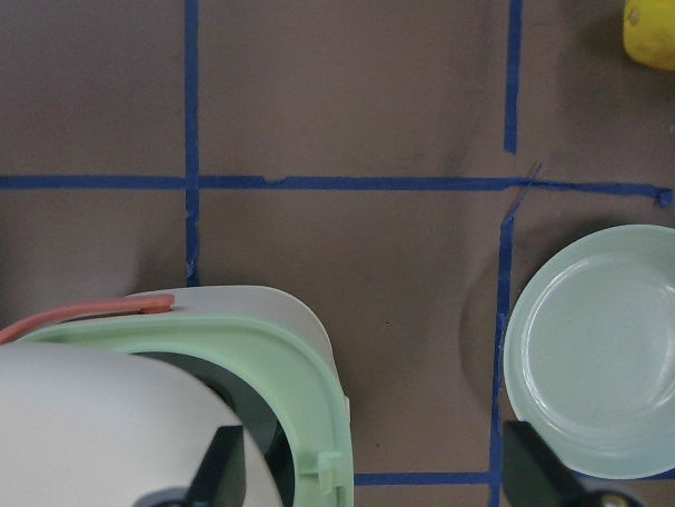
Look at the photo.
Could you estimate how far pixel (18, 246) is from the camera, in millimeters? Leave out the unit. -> 390
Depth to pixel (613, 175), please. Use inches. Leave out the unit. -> 15.7
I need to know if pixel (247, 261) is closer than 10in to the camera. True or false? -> False
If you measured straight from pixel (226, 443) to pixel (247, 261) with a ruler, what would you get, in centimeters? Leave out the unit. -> 26.3
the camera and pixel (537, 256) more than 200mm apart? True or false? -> True
